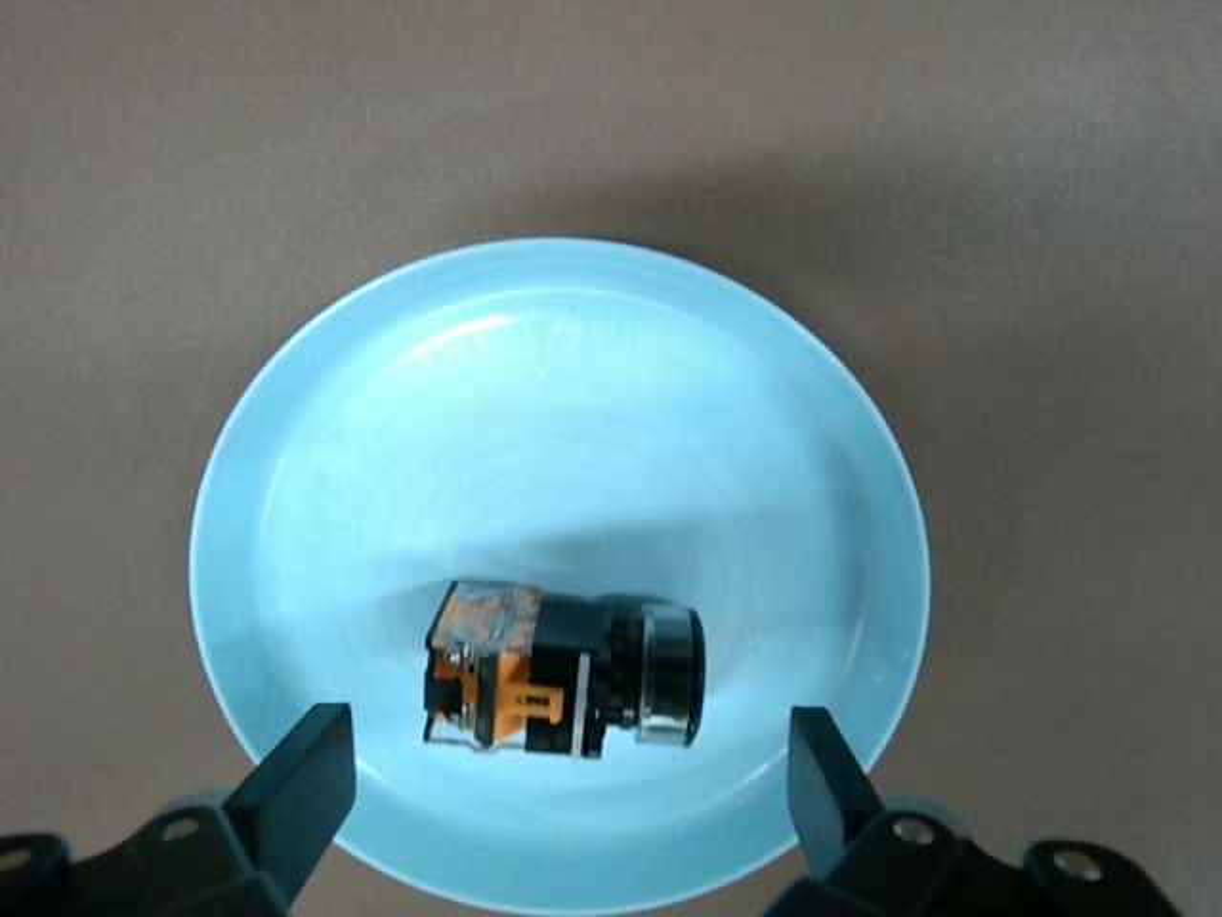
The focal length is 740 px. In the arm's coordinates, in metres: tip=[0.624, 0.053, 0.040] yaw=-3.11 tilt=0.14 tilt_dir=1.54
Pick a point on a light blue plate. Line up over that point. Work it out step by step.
Light blue plate: pixel (569, 415)
Where the gripper would land: (572, 726)
Offset right in the picture ≈ -0.001 m
Offset up in the picture ≈ 0.069 m
Picture right, in the arm's axes = (cos(yaw), sin(yaw)) = (cos(-3.11), sin(-3.11)) = (-1.000, -0.032)
Picture up, in the arm's axes = (-sin(yaw), cos(yaw)) = (0.032, -1.000)
Move = offset right × picture right + offset up × picture up = -0.001 × (-1.000, -0.032) + 0.069 × (0.032, -1.000) = (0.003, -0.069) m
Goal = tip + move = (0.624, 0.053) + (0.003, -0.069) = (0.627, -0.016) m
Length of the move = √(0.003² + (-0.069)²) = 0.069 m
Already lined up (within 0.02 m)? 0.069 ≥ 0.02, so no
